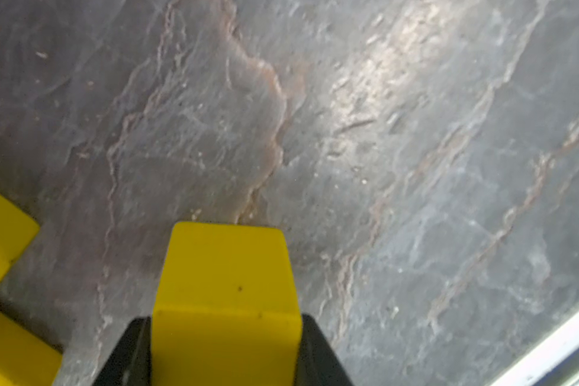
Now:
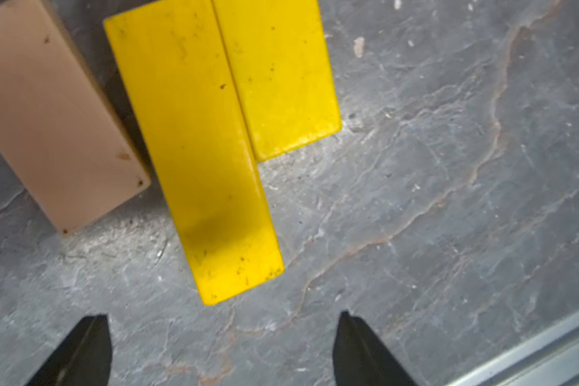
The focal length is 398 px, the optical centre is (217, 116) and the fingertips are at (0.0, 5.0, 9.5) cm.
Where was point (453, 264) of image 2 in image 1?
[335, 275]
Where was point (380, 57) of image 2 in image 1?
[17, 97]
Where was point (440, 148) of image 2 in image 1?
[191, 148]
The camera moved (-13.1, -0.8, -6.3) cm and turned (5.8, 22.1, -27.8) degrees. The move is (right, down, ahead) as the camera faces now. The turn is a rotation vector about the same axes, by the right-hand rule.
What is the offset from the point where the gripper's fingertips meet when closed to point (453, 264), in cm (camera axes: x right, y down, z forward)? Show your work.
Match in image 1: (335, 275)
Lens distortion: small
Without the rotation = (335, 275) rotated by (-5.8, -22.1, 27.8) degrees = (84, 324)
Disparity in x = 84 − 453 = -369 px
Pixels from centre = 84 − 217 = -133 px
Depth = (focal length × move right − pixels from centre × move ahead) / disparity = (398 × (-13.1) − (-133) × (-6.3)) / (-369) = (-5213.8 − 837.9) / (-369) = -6051.7 / (-369) = 16.4 cm
Right of the camera ≈ 9.7 cm
Down from the camera ≈ 5.8 cm
From the fingertips = (right, down, depth) − fingertips = (9.7, 5.8, 16.4) − (0.0, 5.0, 9.5) = (9.7, 0.8, 6.9) cm
Would closing now pinch that exact spot? no
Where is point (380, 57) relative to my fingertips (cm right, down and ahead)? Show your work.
Match in image 1: (17, 97)
Lens distortion: small
Without the rotation = (17, 97) rotated by (-5.8, -22.1, 27.8) degrees = (-186, -28)
Disparity in x = -186 − 380 = -566 px
Pixels from centre = -186 − 217 = -403 px
Depth = (focal length × move right − pixels from centre × move ahead) / disparity = (398 × (-13.1) − (-403) × (-6.3)) / (-566) = (-5213.8 − 2538.9) / (-566) = -7752.7 / (-566) = 13.7 cm
Right of the camera = (x − centre x) × depth / focal length = (380 − 217) × 13.7 / 398 = 5.6 cm
Down from the camera = (y − centre y) × depth / focal length = (57 − 116) × 13.7 / 398 = -2.0 cm
From the fingertips = (right, down, depth) − fingertips = (5.6, -2.0, 13.7) − (0.0, 5.0, 9.5) = (5.6, -7.0, 4.2) cm
Would closing now pinch that exact spot? no
